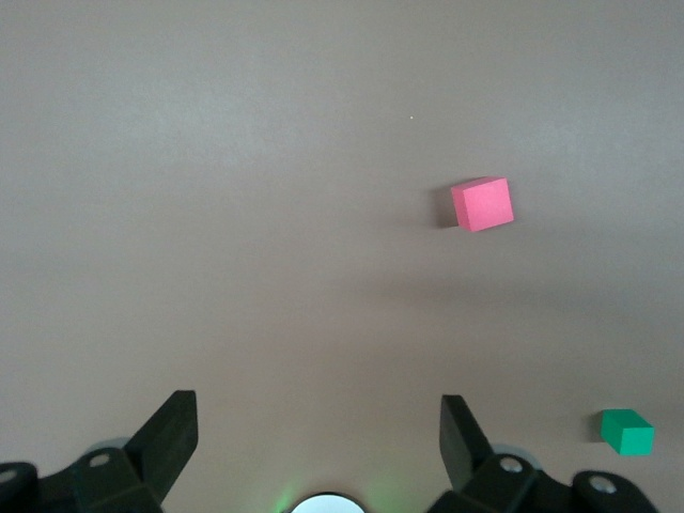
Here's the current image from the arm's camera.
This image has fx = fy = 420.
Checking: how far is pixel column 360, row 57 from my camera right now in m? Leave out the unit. 0.56
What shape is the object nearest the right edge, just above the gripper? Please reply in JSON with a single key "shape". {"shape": "cube"}
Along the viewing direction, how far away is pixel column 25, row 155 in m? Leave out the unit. 0.59
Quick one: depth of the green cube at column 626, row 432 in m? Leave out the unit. 0.64
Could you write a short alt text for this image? Two colourful blocks on a plain surface, seen from above a black robot gripper.
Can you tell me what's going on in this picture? A gripper's two black fingers reach in from the bottom of the view over a plain, greyish-beige surface. A pink block and a green block lie apart from each other on the right side, and neither is being held. A bright white rounded shape shows at the bottom edge between the fingers.
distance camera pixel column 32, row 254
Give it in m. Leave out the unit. 0.62
